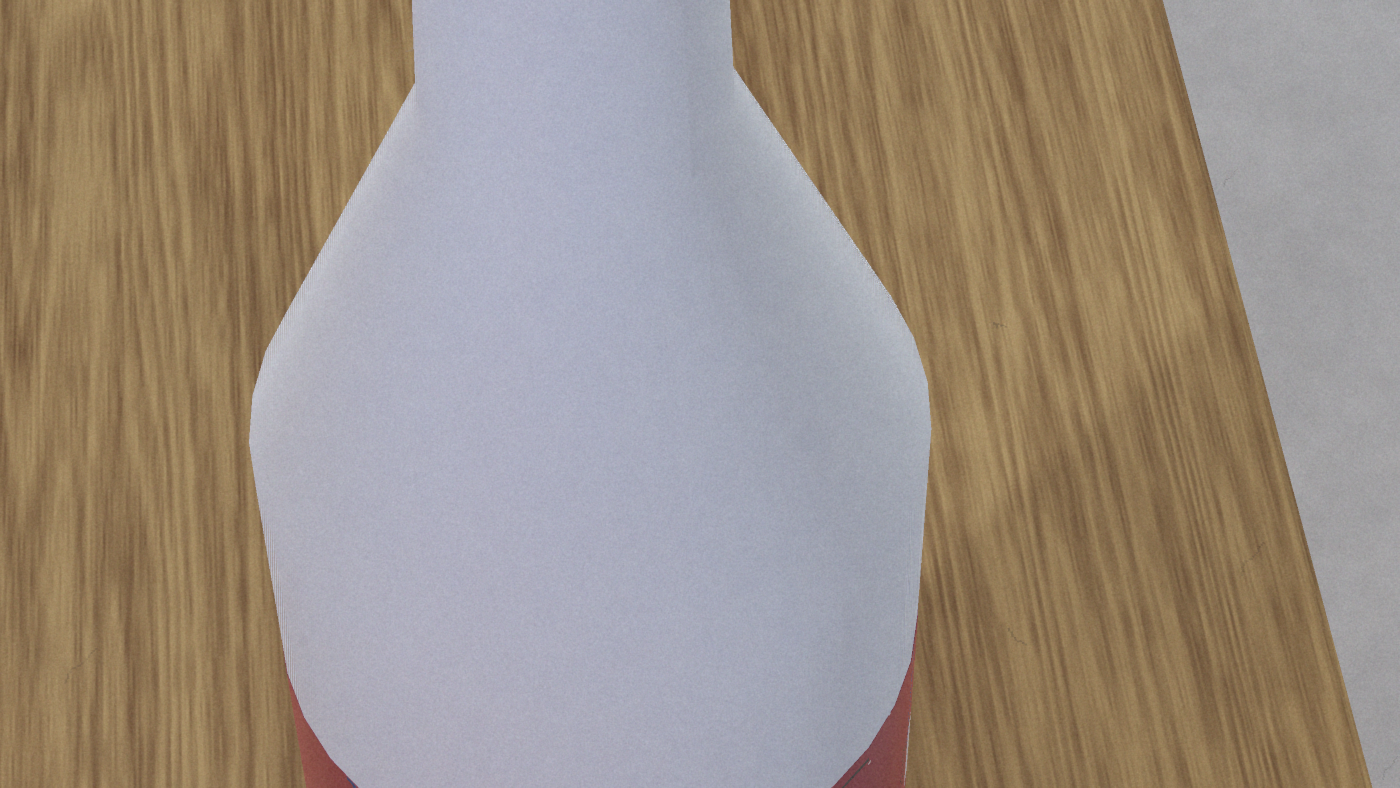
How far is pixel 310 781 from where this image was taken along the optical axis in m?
0.427

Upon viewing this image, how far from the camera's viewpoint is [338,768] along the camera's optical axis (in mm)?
408

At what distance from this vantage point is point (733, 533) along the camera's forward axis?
1.199ft

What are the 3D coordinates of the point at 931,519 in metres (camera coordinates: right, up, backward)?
(0.040, -0.022, -0.616)

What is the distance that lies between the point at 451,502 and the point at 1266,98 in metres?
1.374

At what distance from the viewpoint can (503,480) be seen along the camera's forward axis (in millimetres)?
359

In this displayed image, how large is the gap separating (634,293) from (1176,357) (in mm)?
304

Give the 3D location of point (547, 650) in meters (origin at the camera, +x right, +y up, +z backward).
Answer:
(-0.016, -0.027, -0.368)

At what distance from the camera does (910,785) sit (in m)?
0.582

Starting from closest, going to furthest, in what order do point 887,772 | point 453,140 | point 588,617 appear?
point 453,140, point 588,617, point 887,772

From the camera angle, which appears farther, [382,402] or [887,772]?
[887,772]

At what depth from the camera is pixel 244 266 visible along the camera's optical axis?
653 millimetres

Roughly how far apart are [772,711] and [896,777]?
51mm

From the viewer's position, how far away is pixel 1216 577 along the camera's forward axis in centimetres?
60.8

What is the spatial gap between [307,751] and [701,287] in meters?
0.098

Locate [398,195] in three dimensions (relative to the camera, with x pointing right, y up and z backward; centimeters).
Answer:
(-3.0, 2.0, -35.6)

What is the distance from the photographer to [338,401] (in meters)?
0.370

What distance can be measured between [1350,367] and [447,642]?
1263 millimetres

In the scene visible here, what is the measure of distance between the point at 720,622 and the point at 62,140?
336 mm

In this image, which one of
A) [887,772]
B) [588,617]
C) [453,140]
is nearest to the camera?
[453,140]

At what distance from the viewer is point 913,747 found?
0.587 meters

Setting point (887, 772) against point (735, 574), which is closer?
point (735, 574)
